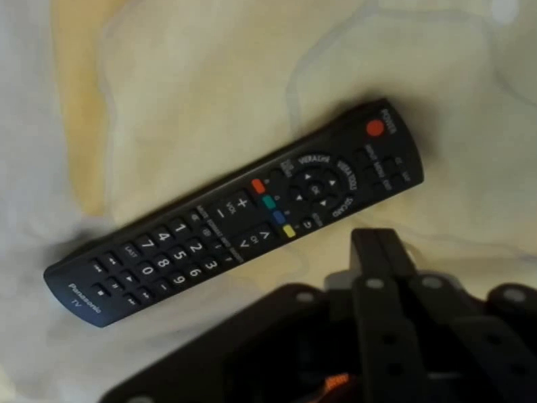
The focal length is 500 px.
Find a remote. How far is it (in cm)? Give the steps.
Location: (235, 215)
Opposite edges: (59, 300), (410, 134)
Apparent size = √((410 − 59)² + (300 − 134)²) = 388 px
True size ≈ 21.0 cm
Distance from the camera = focal length × true size / apparent size = 500 × 21.0 / 388 = 27.1 cm
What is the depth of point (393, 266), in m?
0.140
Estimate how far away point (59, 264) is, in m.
0.270
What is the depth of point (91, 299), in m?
0.280
